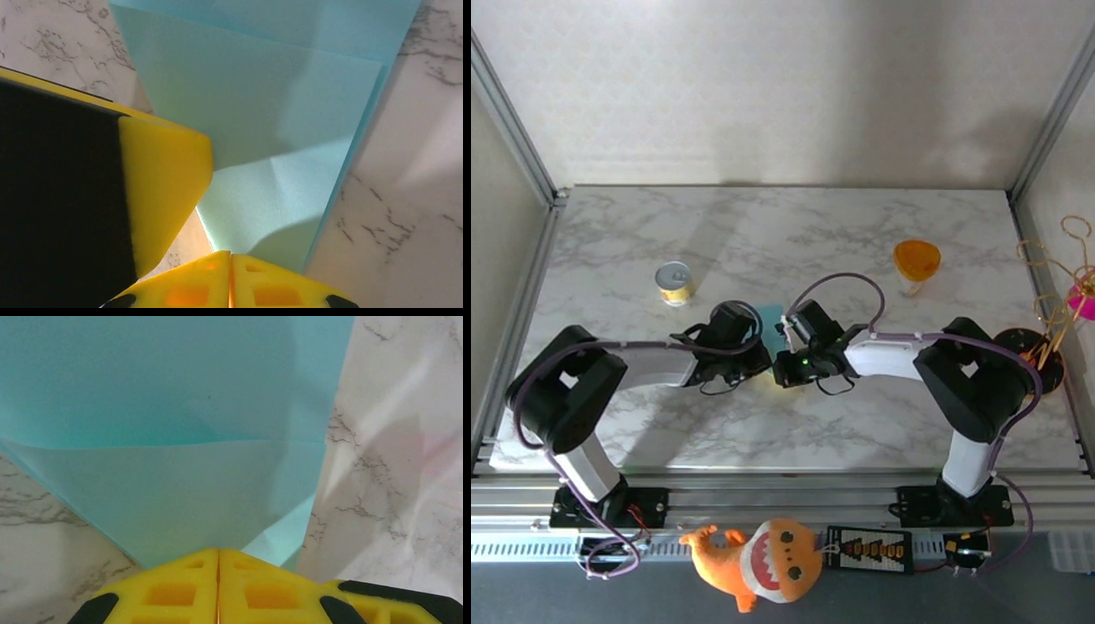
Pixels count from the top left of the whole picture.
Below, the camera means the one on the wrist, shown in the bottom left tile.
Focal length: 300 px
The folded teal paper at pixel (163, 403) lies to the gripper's left.
